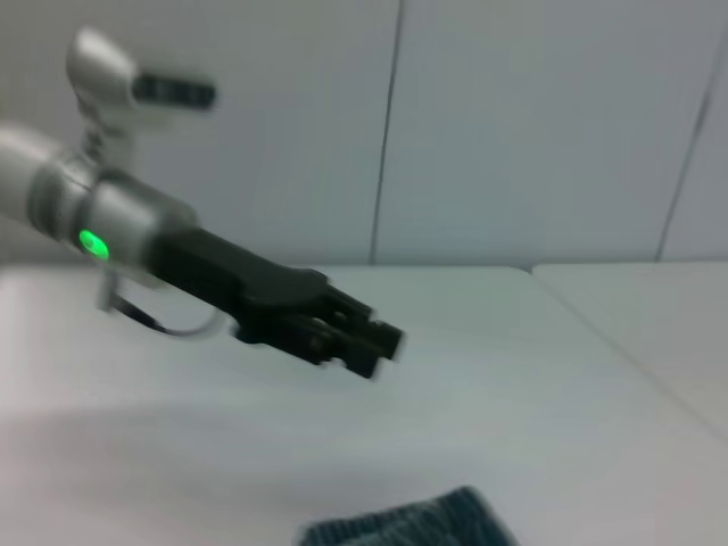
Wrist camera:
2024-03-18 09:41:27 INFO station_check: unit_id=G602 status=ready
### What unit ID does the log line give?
The log line gives the unit ID as G602.

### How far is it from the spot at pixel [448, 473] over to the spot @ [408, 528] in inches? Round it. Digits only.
3

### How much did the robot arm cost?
Can't tell from the photo.

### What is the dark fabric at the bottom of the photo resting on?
The dark fabric is resting on a white table surface.

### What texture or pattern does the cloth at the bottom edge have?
Ribbed, with fine lines

